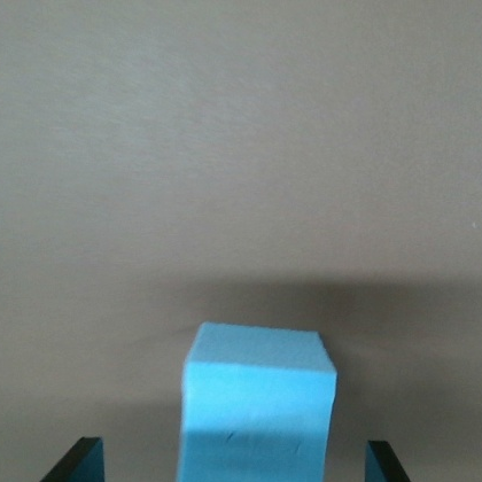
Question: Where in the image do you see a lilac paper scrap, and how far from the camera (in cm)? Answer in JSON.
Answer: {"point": null, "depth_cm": null}

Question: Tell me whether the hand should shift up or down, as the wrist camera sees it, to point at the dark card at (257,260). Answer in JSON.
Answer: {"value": null}

Question: Give a pixel on a blue block, and its distance along the optical axis in cm. Answer in JSON.
Answer: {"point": [255, 420], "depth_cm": 15}

